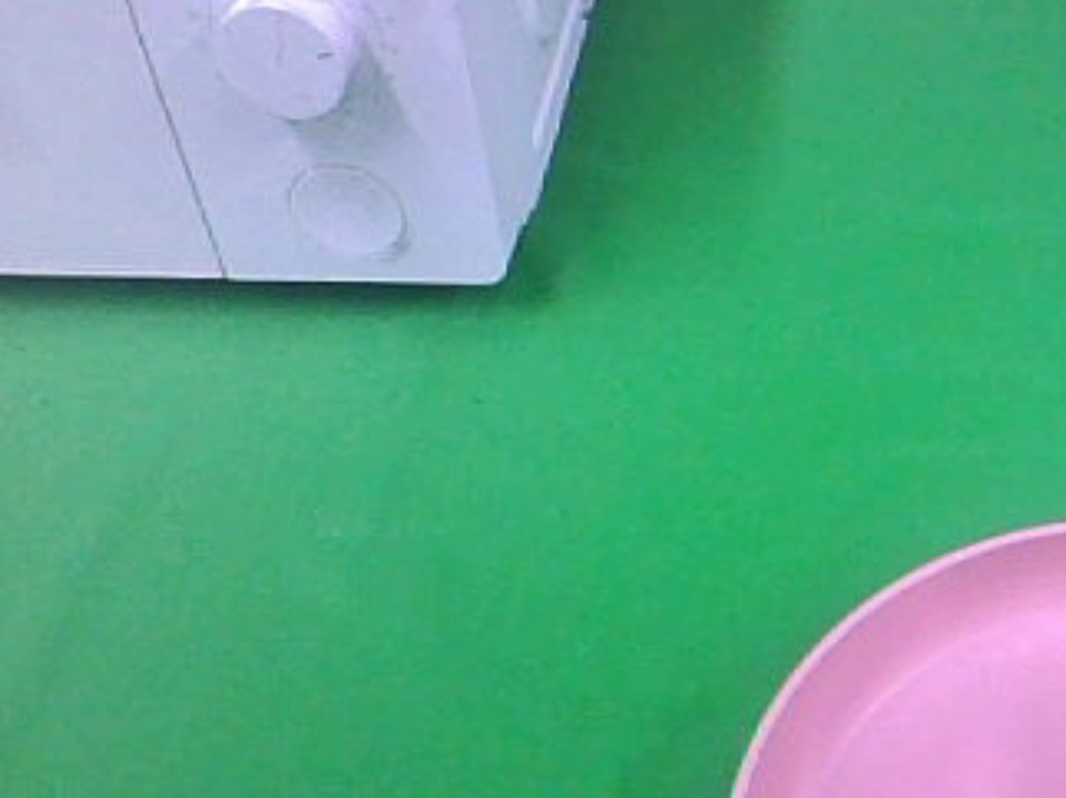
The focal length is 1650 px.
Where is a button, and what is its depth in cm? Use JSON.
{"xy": [345, 206], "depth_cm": 50.7}
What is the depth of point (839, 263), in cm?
56.3
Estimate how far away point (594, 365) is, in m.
0.529
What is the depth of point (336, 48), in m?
0.450
